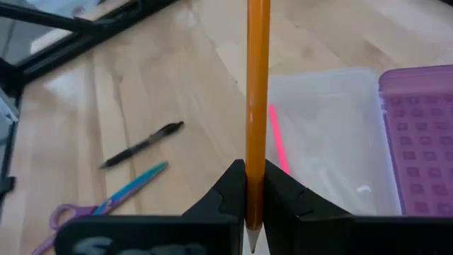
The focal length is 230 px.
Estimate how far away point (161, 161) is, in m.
0.318
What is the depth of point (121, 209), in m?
0.299
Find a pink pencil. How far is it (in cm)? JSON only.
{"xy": [272, 112], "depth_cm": 30.2}
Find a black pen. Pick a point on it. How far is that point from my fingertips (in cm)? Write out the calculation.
Where the fingertips would meet: at (249, 168), depth ≈ 10.9 cm
Black pen: at (170, 128), depth ≈ 33.4 cm
Ahead = object depth − fingertip depth = 33.4 − 10.9 = 22.5 cm
Right of the fingertips ≈ -9.3 cm
Down from the fingertips ≈ -1.9 cm
Straight-line distance = √(ahead² + right² + down²) = √(22.5² + (-9.3)² + (-1.9)²) = 24.4 cm
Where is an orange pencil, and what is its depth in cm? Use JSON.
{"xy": [258, 14], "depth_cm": 7.4}
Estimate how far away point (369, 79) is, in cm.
24.7
